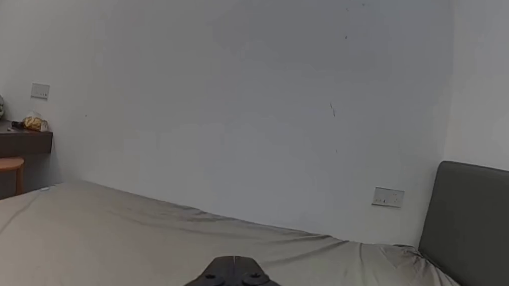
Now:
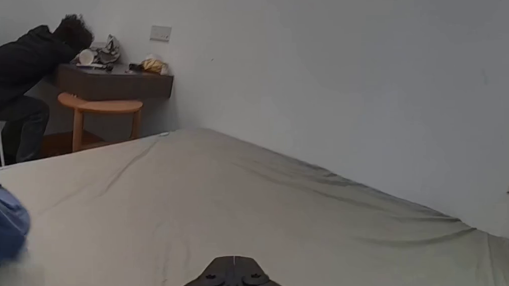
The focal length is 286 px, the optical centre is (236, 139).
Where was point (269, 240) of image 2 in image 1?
[134, 273]
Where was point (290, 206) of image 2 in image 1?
[156, 243]
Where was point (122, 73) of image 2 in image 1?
[4, 131]
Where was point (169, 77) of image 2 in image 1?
[48, 134]
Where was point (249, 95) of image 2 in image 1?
[121, 147]
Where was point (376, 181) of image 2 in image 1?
[243, 213]
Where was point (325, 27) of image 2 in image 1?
[184, 80]
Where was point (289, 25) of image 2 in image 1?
[152, 80]
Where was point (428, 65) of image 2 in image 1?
[278, 104]
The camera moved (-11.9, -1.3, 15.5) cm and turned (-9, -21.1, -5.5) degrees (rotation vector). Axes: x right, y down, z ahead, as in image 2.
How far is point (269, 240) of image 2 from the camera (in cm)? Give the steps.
In image 1: (134, 273)
Lens distortion: too large to triangulate
Depth by eye ≈ 72.3 cm
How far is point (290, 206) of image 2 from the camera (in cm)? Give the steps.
In image 1: (156, 243)
Lens distortion: too large to triangulate
Depth by eye ≈ 92.9 cm
